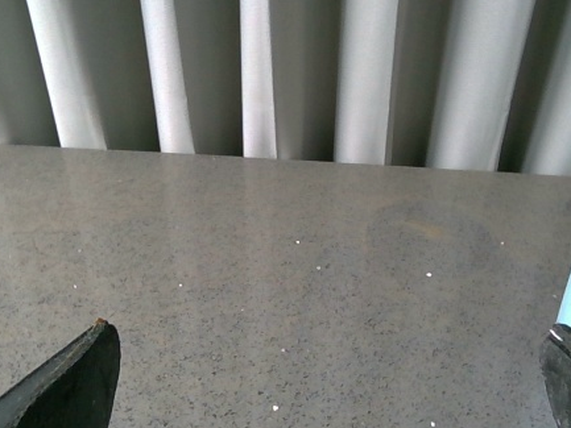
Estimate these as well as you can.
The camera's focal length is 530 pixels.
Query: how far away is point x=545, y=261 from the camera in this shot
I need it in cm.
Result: 55.0 centimeters
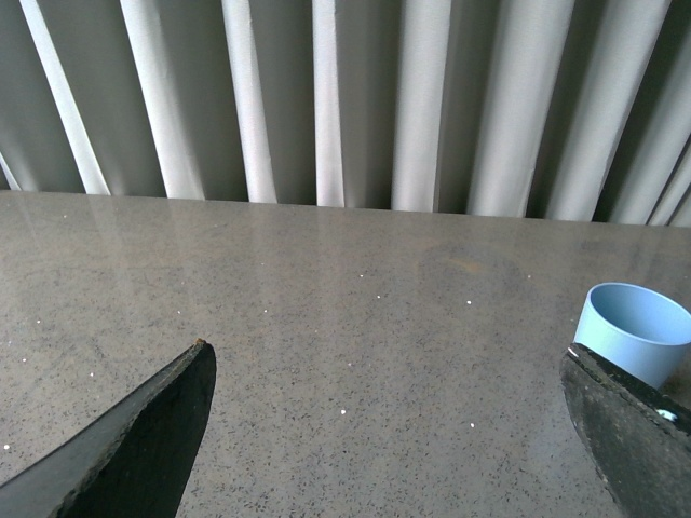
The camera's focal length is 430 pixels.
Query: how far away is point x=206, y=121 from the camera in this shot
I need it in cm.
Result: 70.1 centimeters
